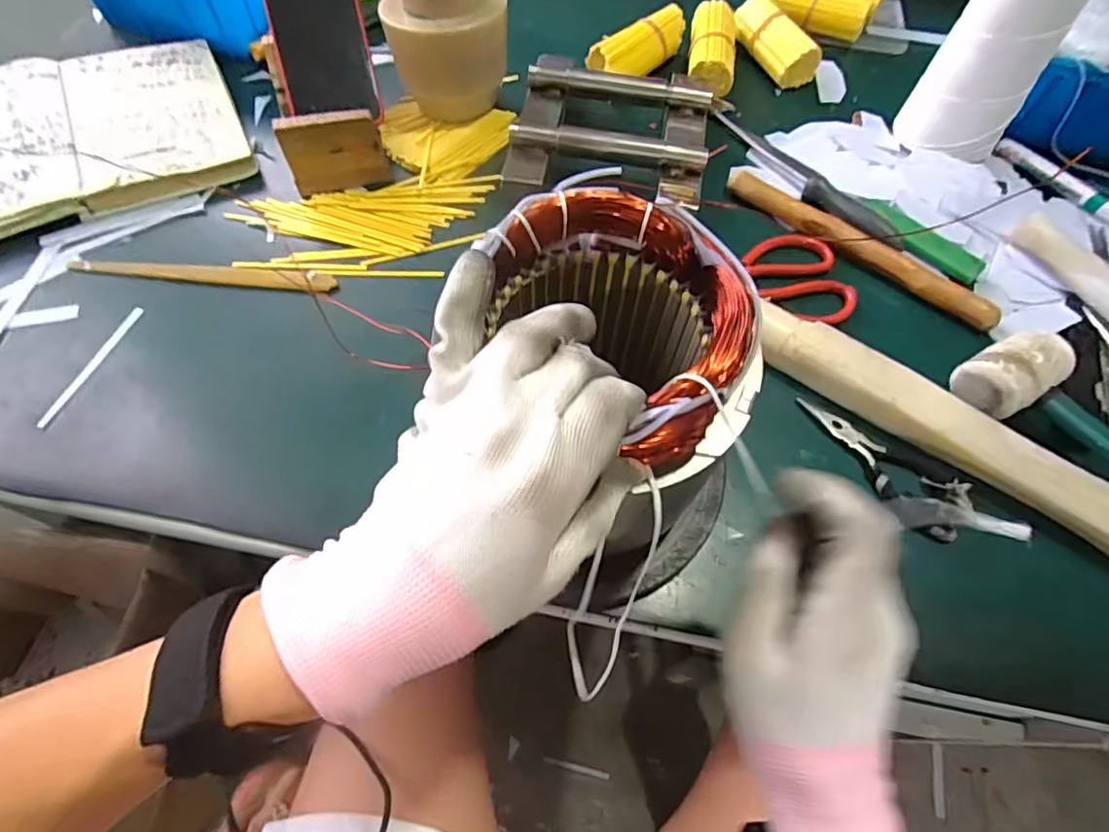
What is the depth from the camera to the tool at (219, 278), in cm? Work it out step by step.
Opposite edges: (70, 263), (338, 285)
Actual span across the view ≈ 21.7 cm
Span in the image = √((338 − 70)² + (285 − 263)²) = 269 px
Focal length ≈ 570 px
Depth = focal length × actual span ÷ span in the image = 570 × 21.7 ÷ 269 = 46.0 cm
